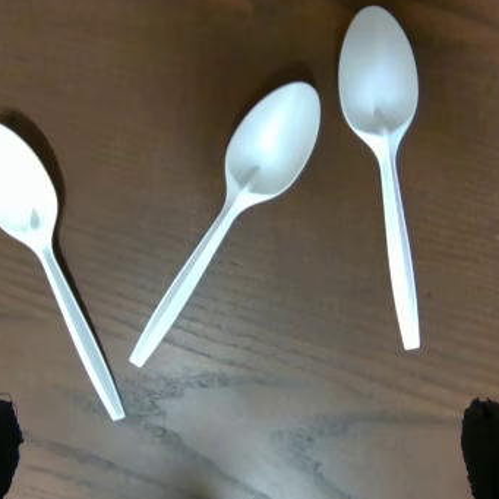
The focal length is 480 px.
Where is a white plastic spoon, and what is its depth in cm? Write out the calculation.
Location: (271, 142)
Edges: (138, 366), (307, 85)
Apparent size = sqrt((307 - 138)**2 + (366 - 85)**2) = 328 px
Actual size ~ 16.8 cm
Distance = focal length * actual size / apparent size = 480 * 16.8 / 328 = 24.6 cm
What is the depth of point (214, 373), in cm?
25.6
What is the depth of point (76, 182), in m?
0.248
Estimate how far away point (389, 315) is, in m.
0.248
